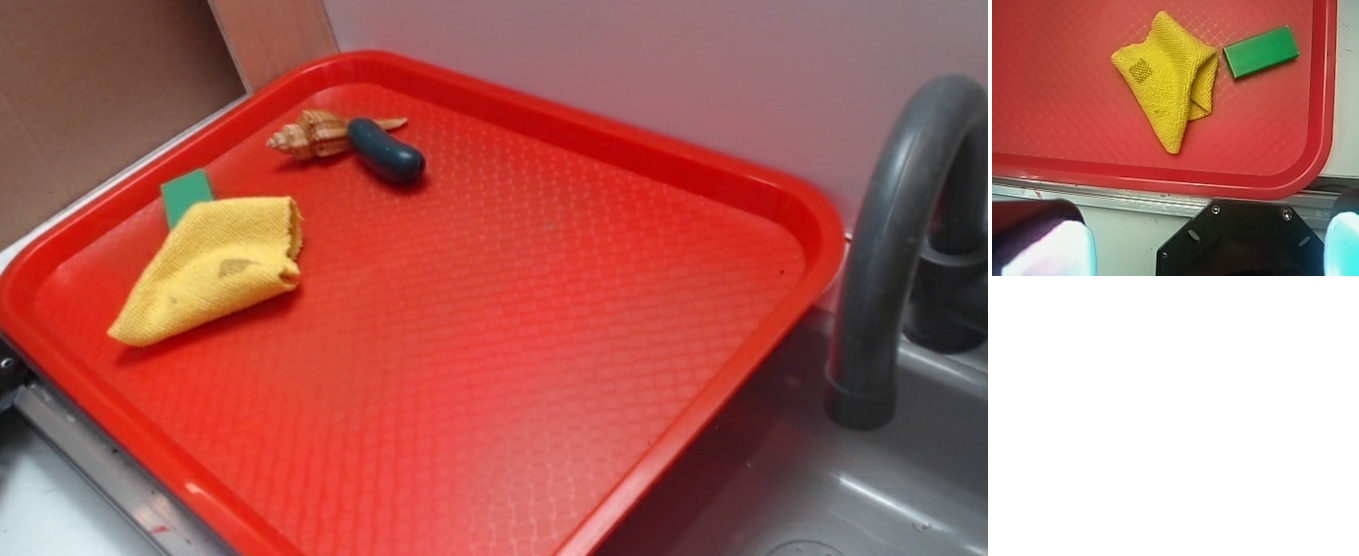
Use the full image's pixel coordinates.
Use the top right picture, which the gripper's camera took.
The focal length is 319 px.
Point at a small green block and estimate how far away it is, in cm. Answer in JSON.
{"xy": [1262, 50], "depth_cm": 28.1}
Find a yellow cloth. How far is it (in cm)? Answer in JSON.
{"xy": [1166, 73], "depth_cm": 27.1}
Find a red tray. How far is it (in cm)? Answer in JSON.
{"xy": [1021, 14], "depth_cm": 30.1}
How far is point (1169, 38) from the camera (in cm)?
27.3
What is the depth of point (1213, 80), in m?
0.28
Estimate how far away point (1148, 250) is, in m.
0.28
